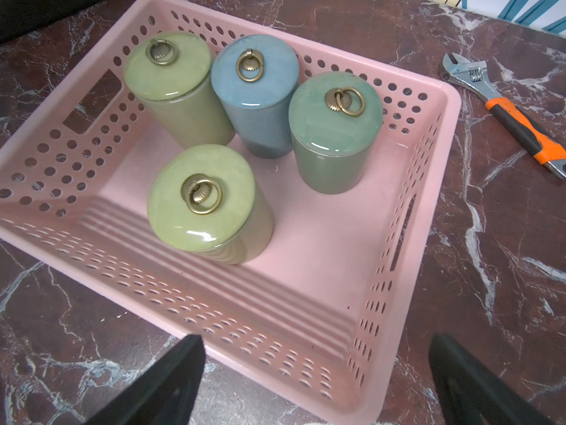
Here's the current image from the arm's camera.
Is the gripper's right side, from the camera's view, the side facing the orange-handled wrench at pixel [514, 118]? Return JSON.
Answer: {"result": "yes"}
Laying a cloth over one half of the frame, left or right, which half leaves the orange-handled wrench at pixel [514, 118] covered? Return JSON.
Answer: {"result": "right"}
